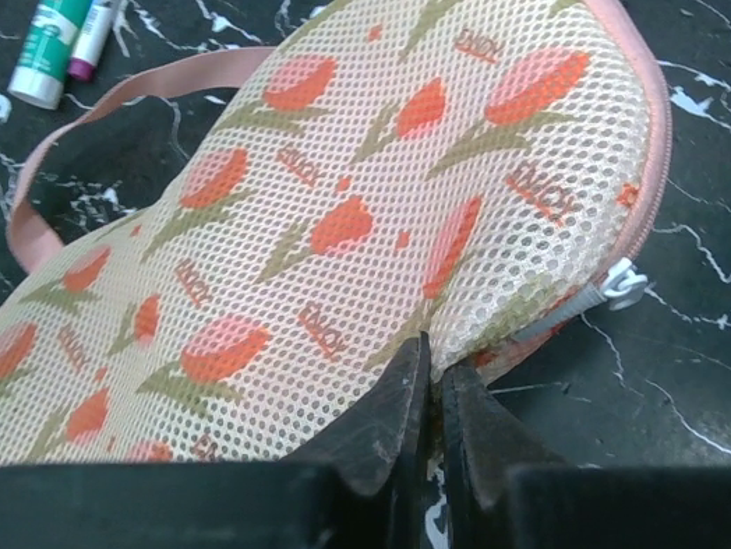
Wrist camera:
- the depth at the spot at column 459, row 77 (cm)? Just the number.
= 16.7
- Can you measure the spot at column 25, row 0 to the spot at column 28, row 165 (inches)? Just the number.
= 4.0
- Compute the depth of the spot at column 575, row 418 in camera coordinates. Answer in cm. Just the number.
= 22.3
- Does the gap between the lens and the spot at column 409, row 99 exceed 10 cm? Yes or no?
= yes
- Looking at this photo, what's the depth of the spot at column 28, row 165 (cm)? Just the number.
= 30.0
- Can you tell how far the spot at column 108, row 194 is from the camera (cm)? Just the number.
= 30.1
